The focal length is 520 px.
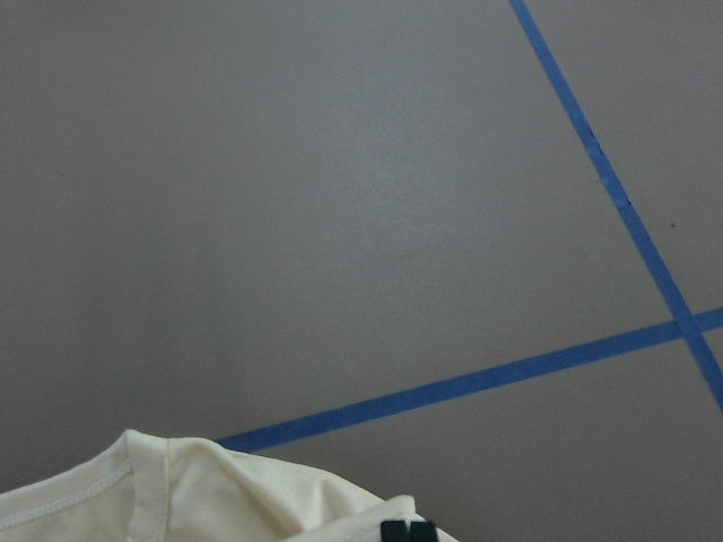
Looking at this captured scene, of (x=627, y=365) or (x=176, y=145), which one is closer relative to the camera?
(x=627, y=365)

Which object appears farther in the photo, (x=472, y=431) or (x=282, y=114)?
(x=282, y=114)

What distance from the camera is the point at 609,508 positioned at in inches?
9.39

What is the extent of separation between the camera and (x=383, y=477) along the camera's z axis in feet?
0.808

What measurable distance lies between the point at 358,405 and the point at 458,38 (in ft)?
0.856

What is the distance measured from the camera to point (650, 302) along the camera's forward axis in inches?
11.01

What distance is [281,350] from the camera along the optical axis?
271 mm

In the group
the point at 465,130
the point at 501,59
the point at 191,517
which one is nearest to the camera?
the point at 191,517

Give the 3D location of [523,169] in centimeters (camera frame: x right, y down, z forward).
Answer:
(9.8, -6.0, 31.7)

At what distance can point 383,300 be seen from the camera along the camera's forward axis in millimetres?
282

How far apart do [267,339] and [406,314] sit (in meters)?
0.075

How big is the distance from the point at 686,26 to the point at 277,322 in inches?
13.67

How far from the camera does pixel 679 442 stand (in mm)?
250

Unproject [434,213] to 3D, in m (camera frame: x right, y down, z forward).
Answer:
(0.042, -0.032, 0.306)

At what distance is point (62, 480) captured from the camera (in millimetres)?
239

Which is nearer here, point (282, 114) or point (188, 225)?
point (188, 225)

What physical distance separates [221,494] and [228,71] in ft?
0.878

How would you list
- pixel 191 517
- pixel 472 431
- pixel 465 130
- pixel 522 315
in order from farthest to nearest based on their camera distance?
1. pixel 465 130
2. pixel 522 315
3. pixel 472 431
4. pixel 191 517

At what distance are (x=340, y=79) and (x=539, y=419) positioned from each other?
245mm

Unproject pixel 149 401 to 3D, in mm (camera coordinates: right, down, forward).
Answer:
(-108, 67, 264)

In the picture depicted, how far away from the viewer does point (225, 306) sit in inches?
11.13

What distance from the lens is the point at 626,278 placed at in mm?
286

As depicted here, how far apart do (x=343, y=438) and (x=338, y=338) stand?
5.0cm
